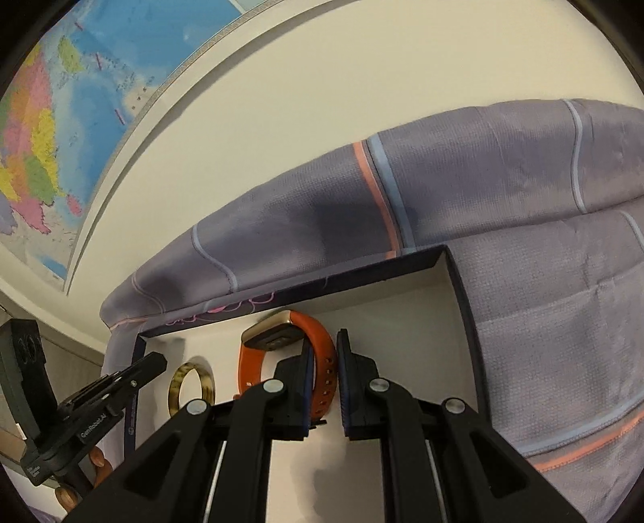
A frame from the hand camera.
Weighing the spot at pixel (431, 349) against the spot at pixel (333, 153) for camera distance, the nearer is the spot at pixel (431, 349).
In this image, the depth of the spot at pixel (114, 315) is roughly 0.38 m.
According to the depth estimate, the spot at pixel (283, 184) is 0.17 m from the camera.
